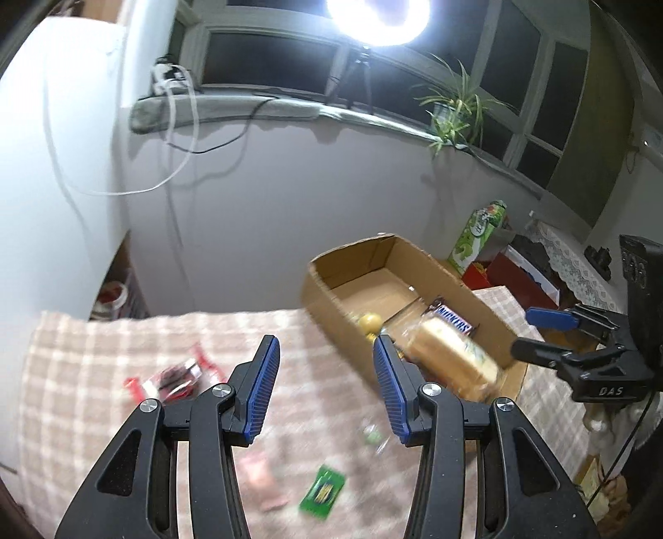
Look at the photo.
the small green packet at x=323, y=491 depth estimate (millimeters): 149
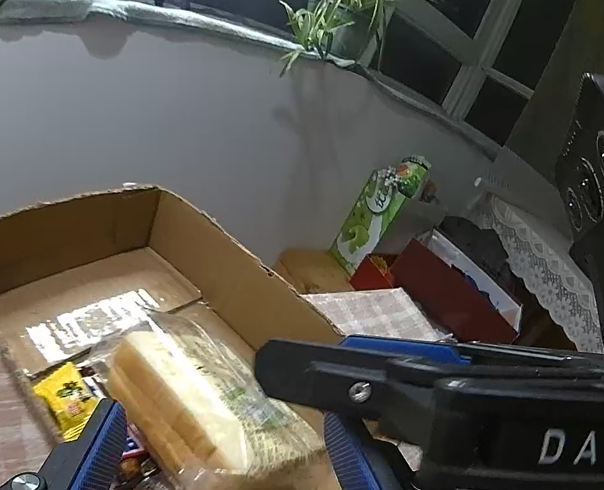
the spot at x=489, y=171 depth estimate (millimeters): 1067
